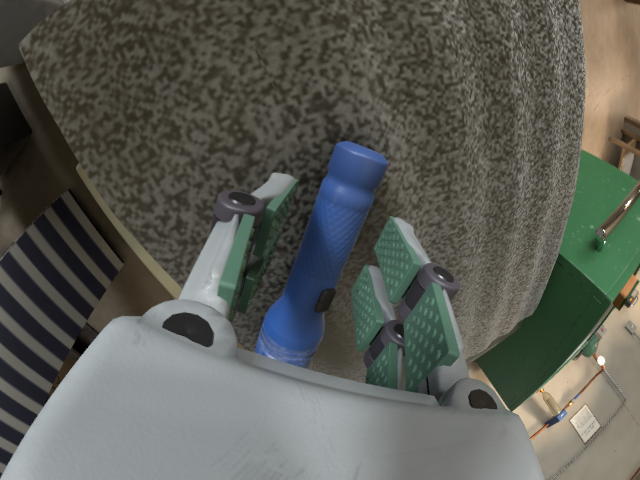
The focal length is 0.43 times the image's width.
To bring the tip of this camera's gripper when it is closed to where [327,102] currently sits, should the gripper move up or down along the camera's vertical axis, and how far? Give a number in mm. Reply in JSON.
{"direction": "up", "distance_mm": 81}

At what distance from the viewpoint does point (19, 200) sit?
2.219 ft

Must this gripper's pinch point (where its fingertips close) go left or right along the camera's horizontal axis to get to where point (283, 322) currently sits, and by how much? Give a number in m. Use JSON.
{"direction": "left", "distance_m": 0.026}

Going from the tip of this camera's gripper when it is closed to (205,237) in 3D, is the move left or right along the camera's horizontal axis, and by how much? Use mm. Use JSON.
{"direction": "left", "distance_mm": 73}

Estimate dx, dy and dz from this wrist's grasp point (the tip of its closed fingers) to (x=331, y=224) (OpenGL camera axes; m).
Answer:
(0.003, 0.016, -0.014)

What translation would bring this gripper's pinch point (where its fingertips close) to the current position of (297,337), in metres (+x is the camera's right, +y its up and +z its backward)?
(-0.017, -0.055, -0.041)

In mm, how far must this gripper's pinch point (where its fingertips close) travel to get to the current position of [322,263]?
24

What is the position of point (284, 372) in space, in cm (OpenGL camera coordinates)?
(-0.6, -2.1, -4.1)

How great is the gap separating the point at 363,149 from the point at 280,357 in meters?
0.141

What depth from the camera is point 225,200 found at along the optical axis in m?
0.080

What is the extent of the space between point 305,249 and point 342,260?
0.022 m

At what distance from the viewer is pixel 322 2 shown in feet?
0.331

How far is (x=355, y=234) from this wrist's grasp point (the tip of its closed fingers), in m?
0.029

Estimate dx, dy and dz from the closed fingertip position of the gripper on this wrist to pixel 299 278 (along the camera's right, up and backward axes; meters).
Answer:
(-0.015, -0.015, -0.031)

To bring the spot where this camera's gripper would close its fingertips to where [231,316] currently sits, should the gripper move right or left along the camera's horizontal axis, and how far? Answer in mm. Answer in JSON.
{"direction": "left", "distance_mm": 22}

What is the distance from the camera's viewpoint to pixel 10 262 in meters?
0.488

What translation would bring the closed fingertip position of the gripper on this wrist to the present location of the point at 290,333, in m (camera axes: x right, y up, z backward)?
(-0.022, -0.052, -0.041)

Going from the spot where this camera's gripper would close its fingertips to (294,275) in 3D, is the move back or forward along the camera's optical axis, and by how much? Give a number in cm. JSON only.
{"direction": "forward", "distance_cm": 3.5}

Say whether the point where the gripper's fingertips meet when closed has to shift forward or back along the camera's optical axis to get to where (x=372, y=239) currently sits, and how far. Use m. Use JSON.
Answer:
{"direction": "forward", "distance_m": 0.069}
